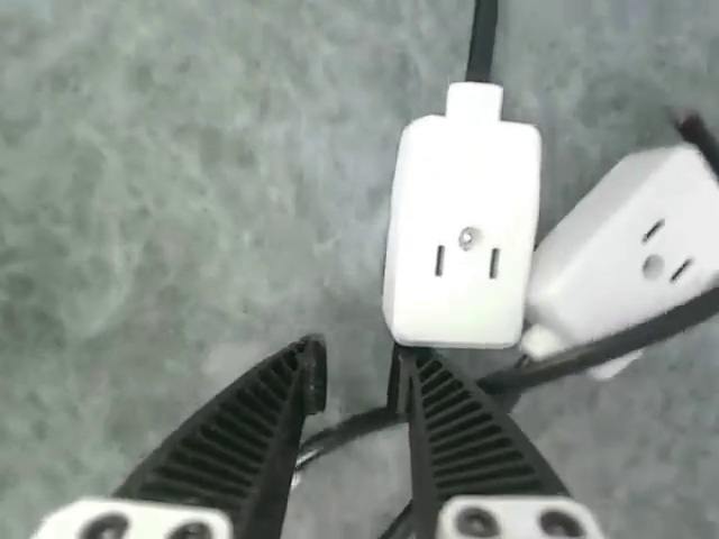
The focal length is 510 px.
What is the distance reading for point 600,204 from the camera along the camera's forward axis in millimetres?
121

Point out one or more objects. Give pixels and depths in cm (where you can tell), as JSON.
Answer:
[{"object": "black cable", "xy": [337, 432]}, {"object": "outlet socket", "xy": [461, 241], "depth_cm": 11.5}]

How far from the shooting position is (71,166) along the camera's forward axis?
4.56 inches

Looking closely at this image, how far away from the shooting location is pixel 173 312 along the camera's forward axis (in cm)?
12.5

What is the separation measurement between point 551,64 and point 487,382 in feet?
0.262

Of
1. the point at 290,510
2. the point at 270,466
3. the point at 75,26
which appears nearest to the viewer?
the point at 270,466

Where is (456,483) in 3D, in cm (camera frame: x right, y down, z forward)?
(1.5, 3.7, 8.7)

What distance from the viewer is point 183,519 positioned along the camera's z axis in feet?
0.231

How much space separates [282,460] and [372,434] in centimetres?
4.6

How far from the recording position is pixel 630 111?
0.132 metres

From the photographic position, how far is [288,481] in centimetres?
10.1

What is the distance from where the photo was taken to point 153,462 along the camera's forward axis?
0.084m

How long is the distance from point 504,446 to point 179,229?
0.087m

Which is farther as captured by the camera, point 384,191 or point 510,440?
point 384,191

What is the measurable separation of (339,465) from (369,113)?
0.306 ft

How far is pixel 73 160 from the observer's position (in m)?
0.116

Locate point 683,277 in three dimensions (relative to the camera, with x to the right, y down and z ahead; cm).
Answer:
(7.2, 0.2, 11.7)

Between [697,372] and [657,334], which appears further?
[697,372]
